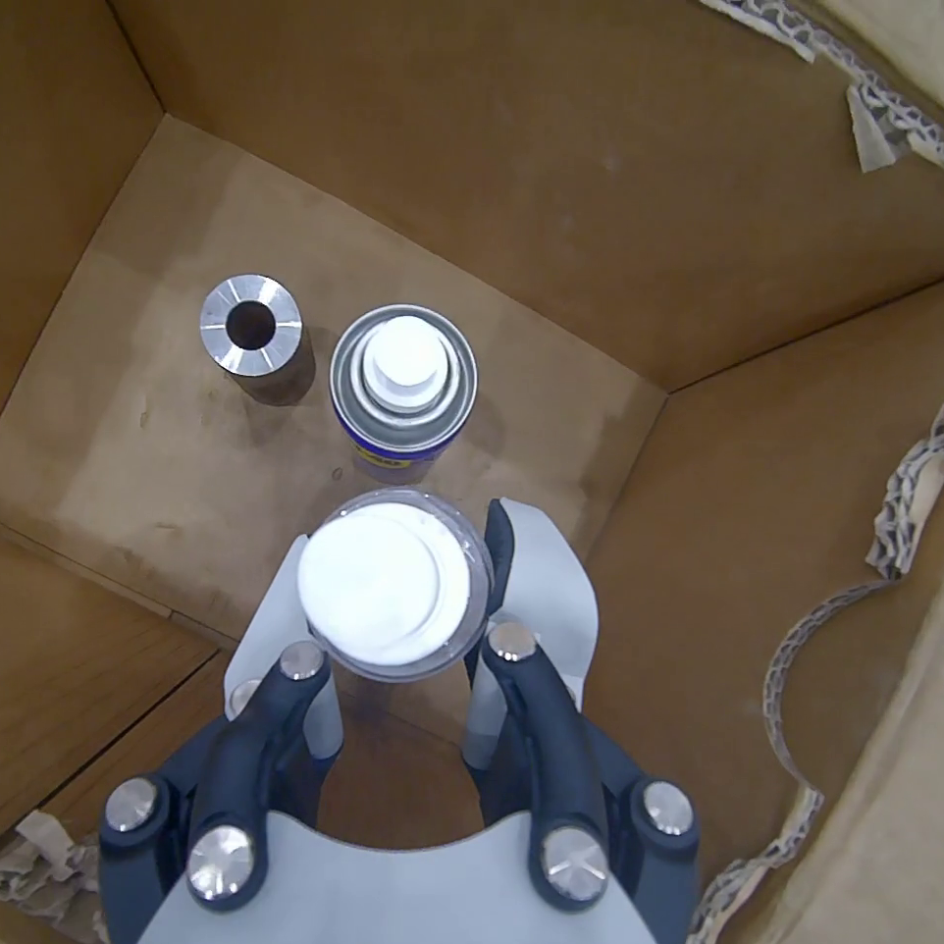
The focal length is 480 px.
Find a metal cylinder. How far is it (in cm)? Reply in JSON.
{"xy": [253, 338], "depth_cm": 19.2}
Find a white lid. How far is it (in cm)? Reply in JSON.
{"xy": [386, 590], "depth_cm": 8.0}
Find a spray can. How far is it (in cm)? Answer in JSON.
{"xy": [404, 393], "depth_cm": 12.5}
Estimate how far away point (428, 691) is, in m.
0.245
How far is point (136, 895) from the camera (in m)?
0.068
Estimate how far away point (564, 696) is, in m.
0.078
